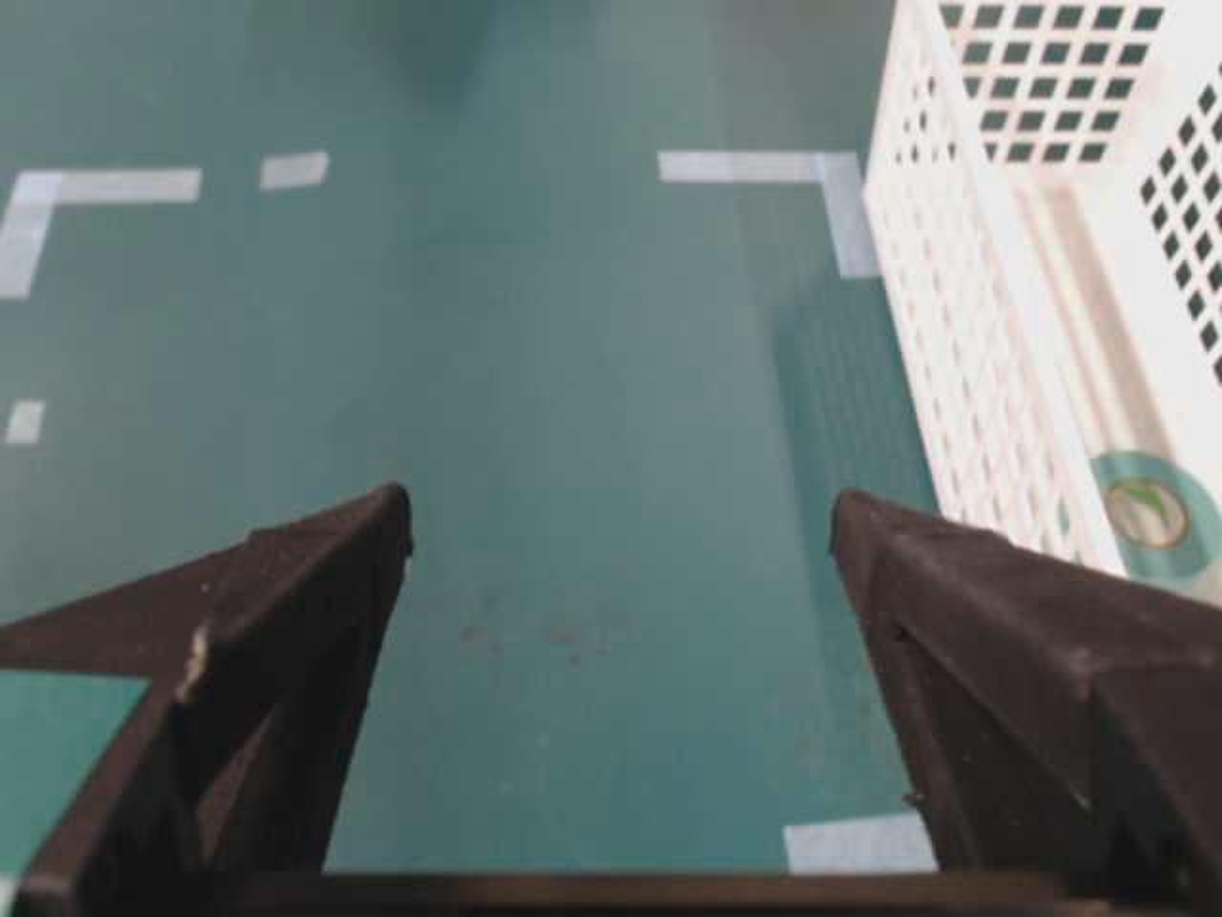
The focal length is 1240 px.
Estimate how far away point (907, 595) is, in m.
0.130
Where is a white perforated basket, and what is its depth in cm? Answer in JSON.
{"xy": [1045, 195], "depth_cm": 52.9}
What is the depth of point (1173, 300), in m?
0.488
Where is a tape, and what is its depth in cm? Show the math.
Location: (298, 170)
Edges: (260, 175), (327, 168)
Size in the image = sqrt((327 - 260)^2 + (175 - 168)^2) = 67 px
Physical size ≈ 2.8 cm
Depth = focal length * physical size / size in the image = 1240 * 2.8 / 67 = 51.8 cm
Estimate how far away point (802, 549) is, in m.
0.431
